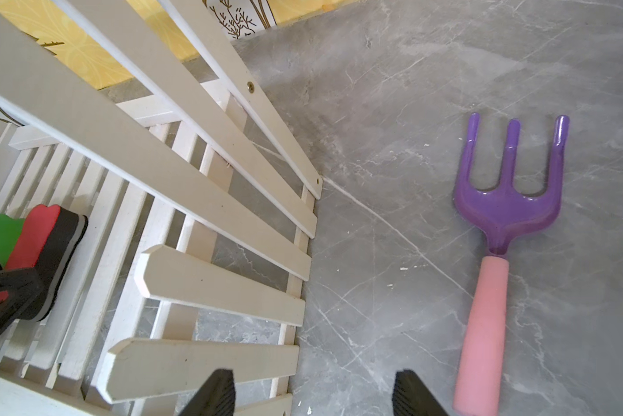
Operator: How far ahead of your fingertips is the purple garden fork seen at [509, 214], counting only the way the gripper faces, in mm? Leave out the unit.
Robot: 145
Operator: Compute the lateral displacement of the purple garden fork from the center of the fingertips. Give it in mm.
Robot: right 153
